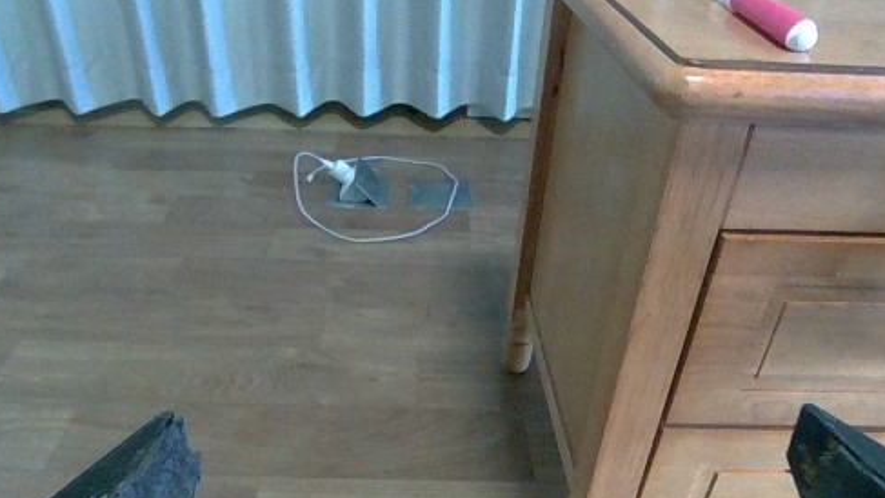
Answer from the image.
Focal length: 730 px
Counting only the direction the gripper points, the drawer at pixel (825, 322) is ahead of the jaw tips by twenty-nine centimetres.
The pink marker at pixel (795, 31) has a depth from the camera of thirty-six centimetres.
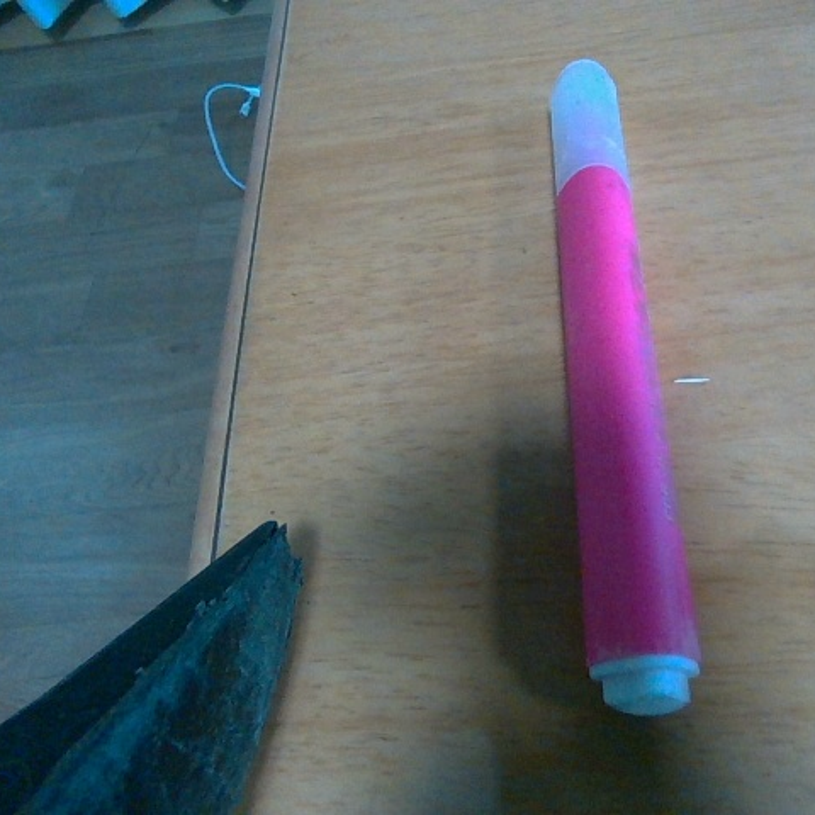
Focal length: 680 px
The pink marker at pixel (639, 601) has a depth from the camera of nine centimetres.
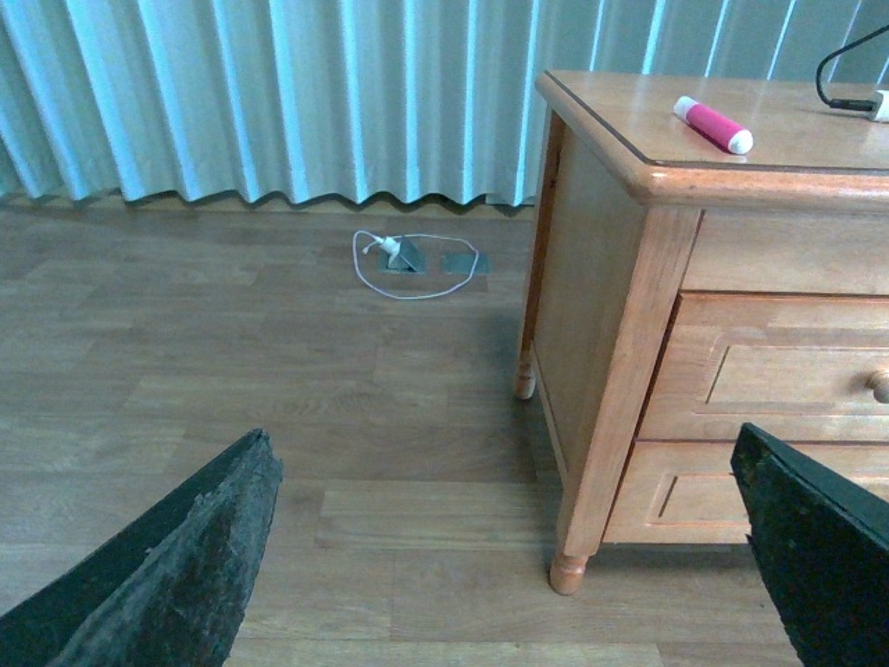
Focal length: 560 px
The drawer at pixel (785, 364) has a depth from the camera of forty-four centimetres.
